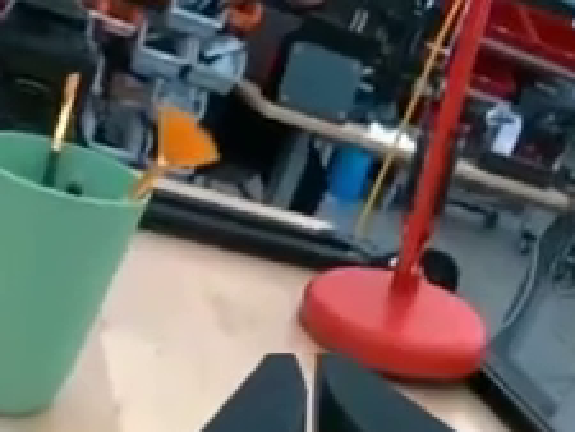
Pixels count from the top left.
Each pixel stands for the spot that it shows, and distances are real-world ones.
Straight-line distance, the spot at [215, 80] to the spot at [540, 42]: 2.41 m.
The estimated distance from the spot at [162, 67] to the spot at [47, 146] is 1.88 m.
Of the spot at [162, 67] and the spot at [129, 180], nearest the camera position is the spot at [129, 180].
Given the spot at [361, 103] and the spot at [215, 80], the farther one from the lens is the spot at [361, 103].
